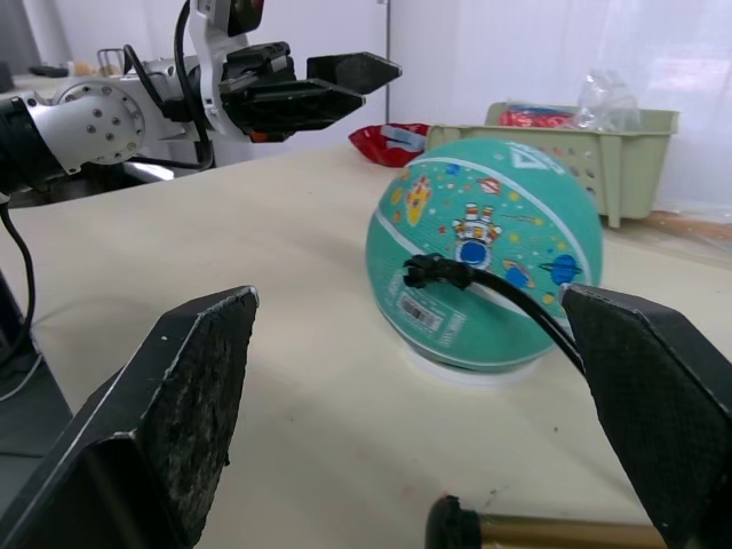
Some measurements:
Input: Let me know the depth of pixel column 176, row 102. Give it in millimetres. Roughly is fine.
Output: The depth is 312 mm.
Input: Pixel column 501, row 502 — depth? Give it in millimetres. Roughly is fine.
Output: About 250 mm from the camera.
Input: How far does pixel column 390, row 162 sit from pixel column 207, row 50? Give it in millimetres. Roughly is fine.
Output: It comes to 585 mm.
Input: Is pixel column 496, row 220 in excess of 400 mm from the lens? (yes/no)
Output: no
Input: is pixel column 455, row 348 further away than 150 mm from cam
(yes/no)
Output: yes
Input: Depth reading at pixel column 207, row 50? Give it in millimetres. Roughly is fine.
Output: Roughly 290 mm from the viewpoint.
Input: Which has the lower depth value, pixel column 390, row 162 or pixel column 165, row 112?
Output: Closer: pixel column 165, row 112
